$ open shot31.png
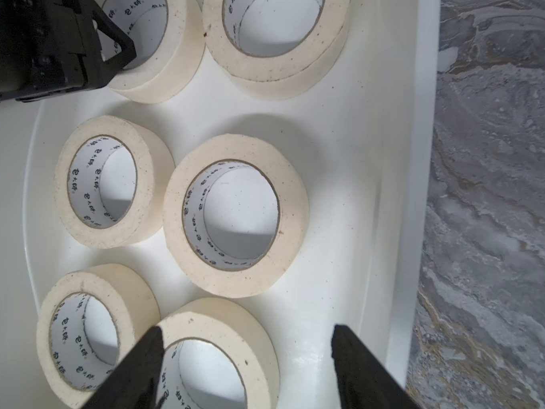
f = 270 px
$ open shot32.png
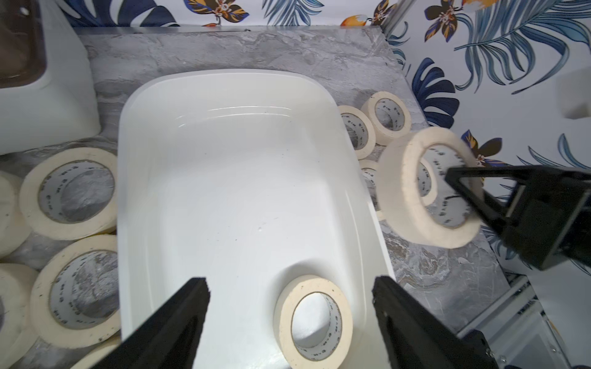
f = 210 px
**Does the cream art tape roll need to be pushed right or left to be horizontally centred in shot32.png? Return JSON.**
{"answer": "right"}

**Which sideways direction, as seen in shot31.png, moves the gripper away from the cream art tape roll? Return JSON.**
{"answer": "right"}

